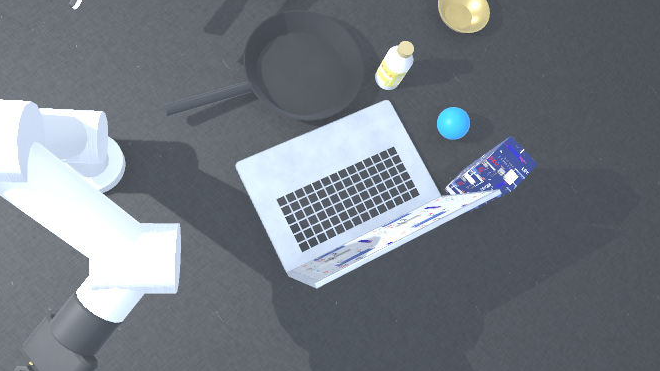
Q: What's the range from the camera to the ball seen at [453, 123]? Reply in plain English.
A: Relative to the camera, the ball seen at [453, 123] sits at a depth of 44.4 inches.
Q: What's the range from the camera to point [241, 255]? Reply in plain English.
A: Relative to the camera, point [241, 255] sits at a depth of 41.3 inches.
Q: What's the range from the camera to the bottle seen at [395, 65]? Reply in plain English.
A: Relative to the camera, the bottle seen at [395, 65] sits at a depth of 43.2 inches.
